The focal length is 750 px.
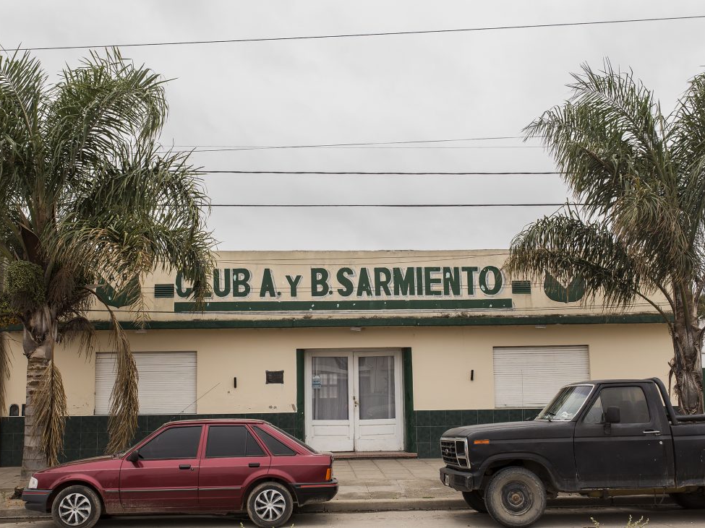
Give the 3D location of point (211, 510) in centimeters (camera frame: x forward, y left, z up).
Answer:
(988, 187, -327)

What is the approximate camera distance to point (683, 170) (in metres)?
12.6

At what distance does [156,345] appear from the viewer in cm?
1619

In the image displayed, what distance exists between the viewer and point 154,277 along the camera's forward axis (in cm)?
1631

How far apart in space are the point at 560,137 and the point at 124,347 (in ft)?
27.2

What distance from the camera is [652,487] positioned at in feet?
32.5

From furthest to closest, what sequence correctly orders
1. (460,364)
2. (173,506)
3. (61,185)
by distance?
(460,364) > (61,185) > (173,506)

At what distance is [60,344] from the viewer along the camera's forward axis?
1583cm

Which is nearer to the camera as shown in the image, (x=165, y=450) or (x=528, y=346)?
(x=165, y=450)

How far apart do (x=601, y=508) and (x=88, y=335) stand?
10.1 m

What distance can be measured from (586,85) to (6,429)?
13347mm

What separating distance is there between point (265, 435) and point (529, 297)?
844cm

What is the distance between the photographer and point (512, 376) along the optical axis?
54.8 ft

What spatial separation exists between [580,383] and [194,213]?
6.44 meters

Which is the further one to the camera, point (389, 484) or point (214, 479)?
point (389, 484)

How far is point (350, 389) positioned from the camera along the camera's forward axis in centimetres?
1683

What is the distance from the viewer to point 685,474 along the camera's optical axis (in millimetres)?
9913

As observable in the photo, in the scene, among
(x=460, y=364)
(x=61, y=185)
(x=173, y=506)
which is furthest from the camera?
(x=460, y=364)

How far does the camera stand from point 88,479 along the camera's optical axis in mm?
9754

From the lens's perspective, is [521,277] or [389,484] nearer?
[389,484]

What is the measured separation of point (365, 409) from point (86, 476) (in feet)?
26.4

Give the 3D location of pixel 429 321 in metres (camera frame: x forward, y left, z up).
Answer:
(16.29, -1.67, -1.26)

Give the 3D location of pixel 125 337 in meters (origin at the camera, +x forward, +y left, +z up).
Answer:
(12.53, 3.82, -1.24)
